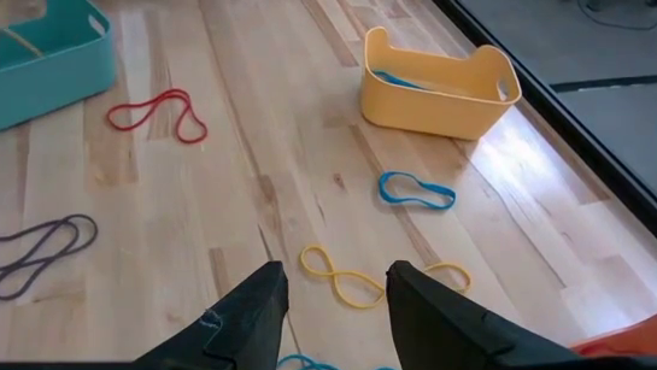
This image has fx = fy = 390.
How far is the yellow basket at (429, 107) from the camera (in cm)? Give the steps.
Actual size ≈ 15.6 cm
Edge pixels: (365, 74), (518, 98)
Size in pixels = sqrt((518 - 365)^2 + (98 - 74)^2) = 155 px
Depth = focal length * actual size / size in pixels = 390 * 15.6 / 155 = 39.3 cm
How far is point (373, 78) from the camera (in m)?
0.37
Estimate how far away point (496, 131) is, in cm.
43.2
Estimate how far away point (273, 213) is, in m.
0.33
